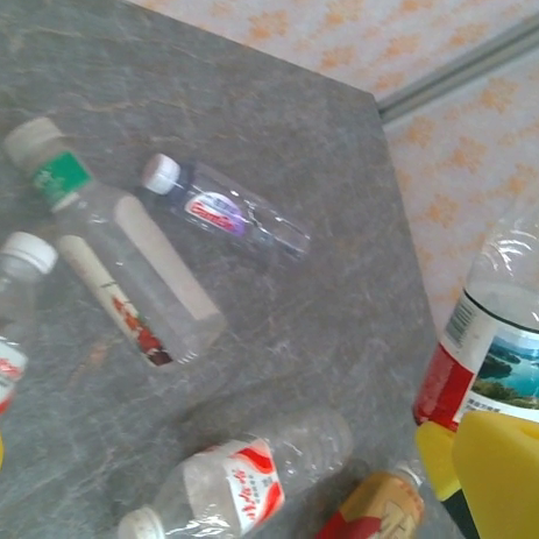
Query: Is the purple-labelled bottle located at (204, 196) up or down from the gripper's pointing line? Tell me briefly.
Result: It's down in the gripper's frame.
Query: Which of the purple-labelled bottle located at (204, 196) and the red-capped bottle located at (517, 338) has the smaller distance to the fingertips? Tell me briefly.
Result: I'd say the red-capped bottle.
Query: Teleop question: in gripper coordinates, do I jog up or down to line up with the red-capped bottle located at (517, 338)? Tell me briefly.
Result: Go down.
